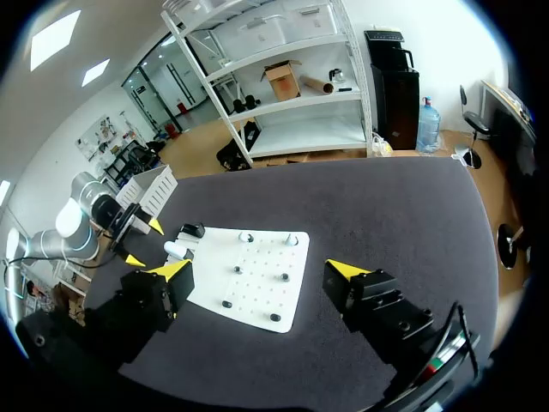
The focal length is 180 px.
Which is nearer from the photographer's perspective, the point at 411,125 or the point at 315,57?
the point at 411,125

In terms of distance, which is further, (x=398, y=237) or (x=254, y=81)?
(x=254, y=81)

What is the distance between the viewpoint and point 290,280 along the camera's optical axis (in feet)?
0.796

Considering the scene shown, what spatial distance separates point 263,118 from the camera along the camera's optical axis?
1877 millimetres

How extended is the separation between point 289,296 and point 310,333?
6.3 centimetres

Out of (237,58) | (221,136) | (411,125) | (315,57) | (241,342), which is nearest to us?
(241,342)

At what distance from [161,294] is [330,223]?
0.270m

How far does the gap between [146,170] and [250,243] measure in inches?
102.40

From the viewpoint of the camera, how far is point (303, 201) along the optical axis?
33.6 centimetres

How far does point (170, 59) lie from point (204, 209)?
163.54 inches

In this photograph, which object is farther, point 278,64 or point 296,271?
point 278,64

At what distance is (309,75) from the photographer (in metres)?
1.310

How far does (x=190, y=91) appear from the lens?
3.215 meters

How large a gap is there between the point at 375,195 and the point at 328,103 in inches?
62.99

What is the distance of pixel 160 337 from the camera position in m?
0.237

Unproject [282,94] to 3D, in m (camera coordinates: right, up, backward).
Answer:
(0.137, 0.779, -1.174)

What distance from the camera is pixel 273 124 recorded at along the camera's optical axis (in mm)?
1918

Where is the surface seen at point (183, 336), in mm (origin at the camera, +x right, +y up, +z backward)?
(-144, -243, -231)

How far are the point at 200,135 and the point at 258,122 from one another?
176.8cm

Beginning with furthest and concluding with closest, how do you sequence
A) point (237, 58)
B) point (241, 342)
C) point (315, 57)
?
point (237, 58)
point (315, 57)
point (241, 342)

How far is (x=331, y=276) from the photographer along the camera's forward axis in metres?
0.090

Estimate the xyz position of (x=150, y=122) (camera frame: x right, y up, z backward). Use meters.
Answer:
(-2.997, 2.065, -3.795)

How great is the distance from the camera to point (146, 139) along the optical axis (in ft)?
12.967
